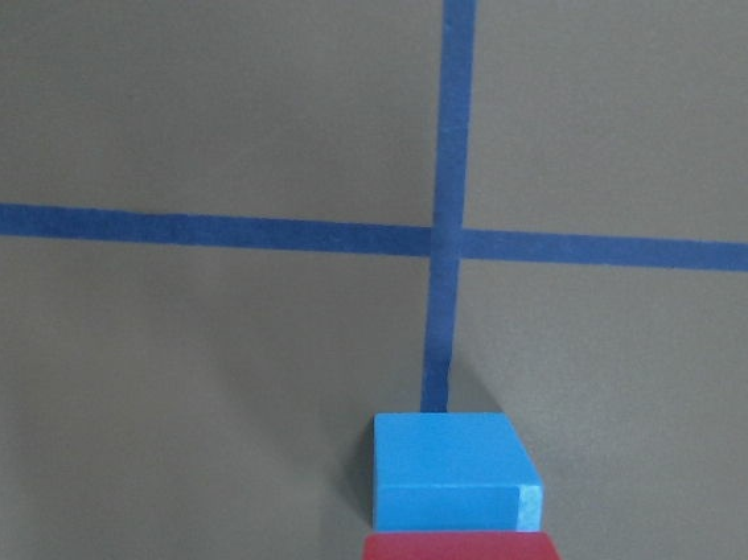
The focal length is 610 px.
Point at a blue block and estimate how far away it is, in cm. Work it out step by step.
Position in the image: (451, 472)
Endpoints: (374, 472), (537, 472)
Size in the image = 537 - 374 = 163 px
True size ≈ 4.8 cm
Depth = focal length * true size / size in the image = 610 * 4.8 / 163 = 18.0 cm
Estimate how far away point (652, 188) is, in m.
0.206
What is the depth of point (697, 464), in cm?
23.8
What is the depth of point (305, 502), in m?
0.228
